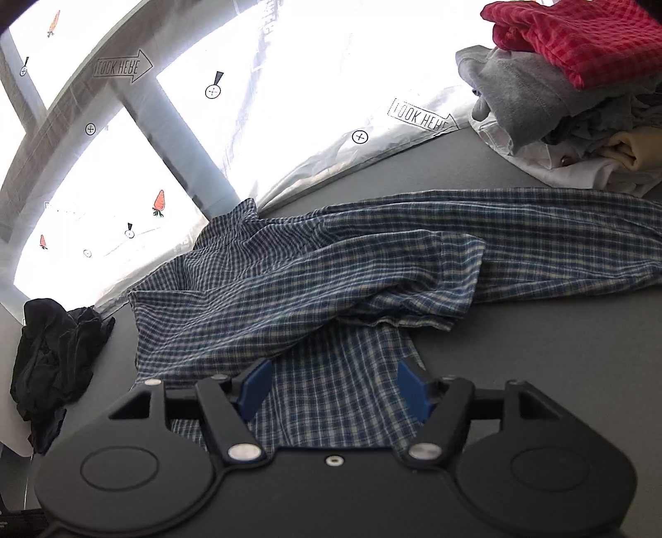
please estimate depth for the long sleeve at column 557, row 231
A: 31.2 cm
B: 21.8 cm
B: 21.8 cm
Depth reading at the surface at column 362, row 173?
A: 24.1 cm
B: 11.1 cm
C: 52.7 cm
C: 52.7 cm
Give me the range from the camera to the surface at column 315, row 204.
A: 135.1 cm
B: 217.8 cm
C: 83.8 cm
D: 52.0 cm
D: 52.0 cm
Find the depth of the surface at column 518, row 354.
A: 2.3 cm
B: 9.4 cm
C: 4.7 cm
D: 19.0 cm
D: 19.0 cm
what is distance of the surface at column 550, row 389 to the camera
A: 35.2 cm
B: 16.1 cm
B: 16.1 cm
